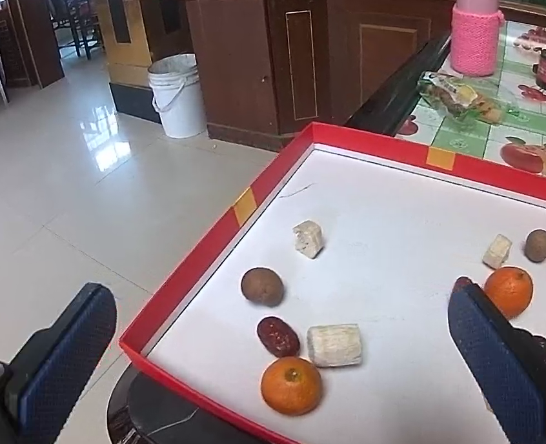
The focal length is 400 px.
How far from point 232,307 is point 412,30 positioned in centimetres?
136.3

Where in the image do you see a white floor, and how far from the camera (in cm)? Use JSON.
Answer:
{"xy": [163, 208], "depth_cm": 154.8}

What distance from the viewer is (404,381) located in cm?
20.1

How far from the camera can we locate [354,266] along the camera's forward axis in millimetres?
266

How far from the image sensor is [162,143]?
6.410 feet

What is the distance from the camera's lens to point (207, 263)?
0.263 meters

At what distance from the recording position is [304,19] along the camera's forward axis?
4.593 ft

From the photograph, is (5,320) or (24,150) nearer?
(5,320)

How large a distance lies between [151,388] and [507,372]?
0.642 feet

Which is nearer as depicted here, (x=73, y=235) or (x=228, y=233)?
(x=228, y=233)

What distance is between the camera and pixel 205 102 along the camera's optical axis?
182.8 cm

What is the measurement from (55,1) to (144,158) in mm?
2856

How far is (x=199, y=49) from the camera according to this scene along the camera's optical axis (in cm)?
163.1

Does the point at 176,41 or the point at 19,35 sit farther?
the point at 19,35

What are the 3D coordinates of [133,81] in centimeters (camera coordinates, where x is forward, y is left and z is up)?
(208.6, 81.2, 78.7)

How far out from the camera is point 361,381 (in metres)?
0.204

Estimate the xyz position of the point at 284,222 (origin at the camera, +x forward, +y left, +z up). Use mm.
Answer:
(303, -9, 0)

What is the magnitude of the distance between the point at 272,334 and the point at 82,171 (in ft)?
6.232
